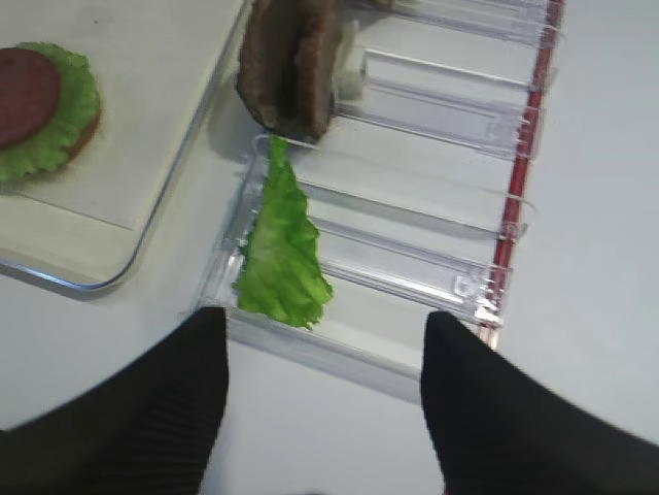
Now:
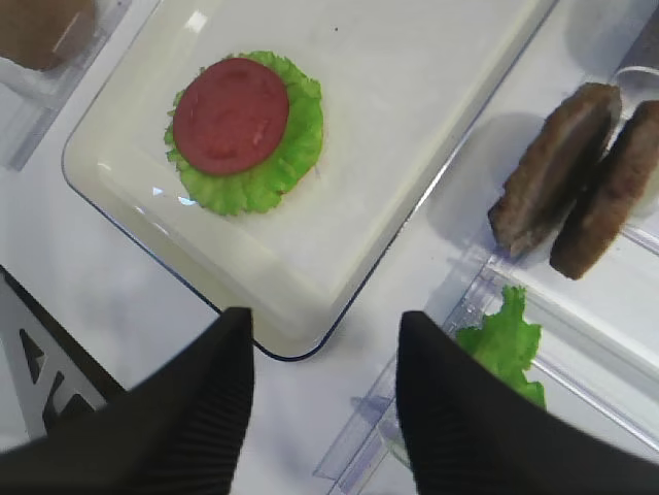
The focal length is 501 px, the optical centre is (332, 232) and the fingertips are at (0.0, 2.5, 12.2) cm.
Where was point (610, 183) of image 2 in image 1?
[304, 30]
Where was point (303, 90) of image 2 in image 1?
[71, 64]
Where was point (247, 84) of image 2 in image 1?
[14, 66]
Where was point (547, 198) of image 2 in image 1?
[279, 72]
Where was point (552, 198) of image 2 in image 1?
[284, 75]
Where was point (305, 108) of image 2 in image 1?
[75, 77]
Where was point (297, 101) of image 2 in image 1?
[66, 73]
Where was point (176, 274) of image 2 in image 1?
out of view
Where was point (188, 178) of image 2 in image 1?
out of view
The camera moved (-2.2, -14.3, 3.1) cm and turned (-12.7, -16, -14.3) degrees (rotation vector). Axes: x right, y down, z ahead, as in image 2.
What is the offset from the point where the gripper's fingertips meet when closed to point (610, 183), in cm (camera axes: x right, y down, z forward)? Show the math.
Match in image 1: (304, 30)
Lens distortion: small
Corrected for the turn = (304, 30) rotated by (12.7, 16, 14.3) degrees = (527, -108)
Shift in y = -108 - 183 = -291 px
Pixels from centre = -108 - 232 = -340 px
Depth = (focal length * move down - pixels from centre * move ahead) / shift = (501 * (-14.3) - (-340) * 3.1) / (-291) = (-7164.3 - (-1054)) / (-291) = -6110.3 / (-291) = 21.0 cm
Right of the camera ≈ 11.5 cm
Down from the camera ≈ -2.0 cm
From the fingertips = (right, down, depth) - fingertips = (11.5, -2.0, 21.0) - (0.0, 2.5, 12.2) = (11.5, -4.5, 8.8) cm
Between the fingers? no
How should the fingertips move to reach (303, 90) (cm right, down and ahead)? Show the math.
Match in image 1: (71, 64)
Lens distortion: small
Corrected for the turn = (71, 64) rotated by (12.7, 16, 14.3) degrees = (273, -95)
Shift in y = -95 - 90 = -185 px
Pixels from centre = -95 - 232 = -327 px
Depth = (focal length * move down - pixels from centre * move ahead) / shift = (501 * (-14.3) - (-327) * 3.1) / (-185) = (-7164.3 - (-1013.7)) / (-185) = -6150.6 / (-185) = 33.2 cm
Right of the camera = (x - centre x) * depth / focal length = (303 - 332) * 33.2 / 501 = -1.9 cm
Down from the camera = (y - centre y) * depth / focal length = (90 - 232) * 33.2 / 501 = -9.4 cm
From the fingertips = (right, down, depth) - fingertips = (-1.9, -9.4, 33.2) - (0.0, 2.5, 12.2) = (-1.9, -11.9, 21.0) cm
Between the fingers? no
